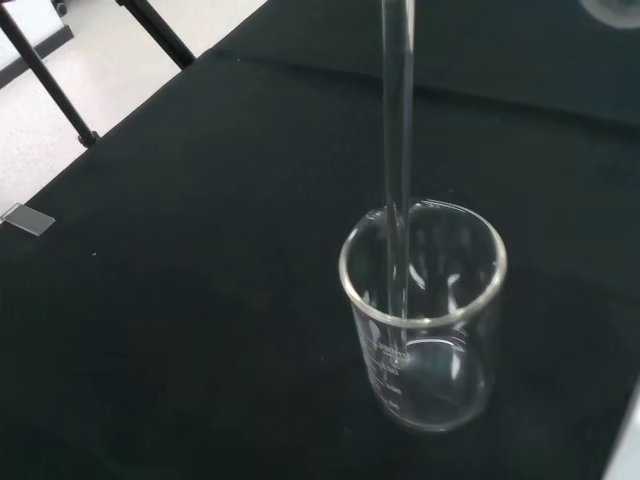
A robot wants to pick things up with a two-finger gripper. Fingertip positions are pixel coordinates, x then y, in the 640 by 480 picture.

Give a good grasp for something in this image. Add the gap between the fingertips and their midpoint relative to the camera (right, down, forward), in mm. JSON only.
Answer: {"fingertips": [[327, 306], [529, 291]], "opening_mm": 89, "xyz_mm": [45, 26, 272]}

